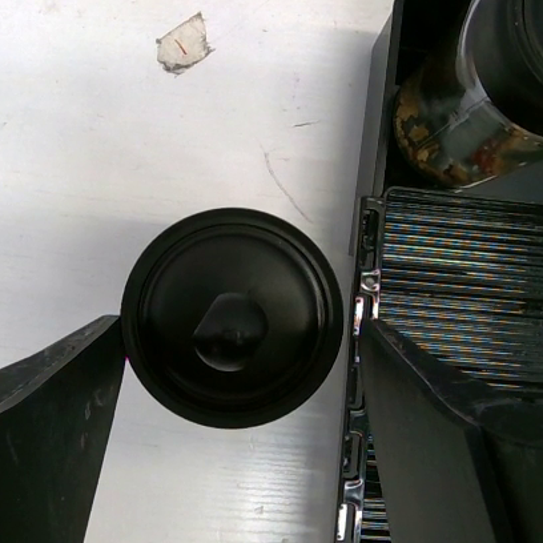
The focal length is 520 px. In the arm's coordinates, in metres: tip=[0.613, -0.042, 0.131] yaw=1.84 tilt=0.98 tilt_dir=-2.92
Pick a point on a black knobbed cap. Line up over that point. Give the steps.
Black knobbed cap: pixel (232, 317)
Going straight down, the gripper lands at: (240, 330)
Error right in the image: about -0.002 m
Error up in the image: about 0.004 m
Image right, in the arm's axes = (cos(yaw), sin(yaw)) = (cos(1.84), sin(1.84)) = (-0.266, 0.964)
Image up, in the arm's axes = (-sin(yaw), cos(yaw)) = (-0.964, -0.266)
Move = error right * image right + error up * image up = -0.002 * (-0.266, 0.964) + 0.004 * (-0.964, -0.266) = (-0.003, -0.003) m
Target = tip + move = (0.613, -0.042) + (-0.003, -0.003) = (0.610, -0.045) m
Length of the move = sqrt((-0.003)^2 + (-0.003)^2) = 0.004 m
Already lined up (within 0.02 m)? 0.004 < 0.02, so yes
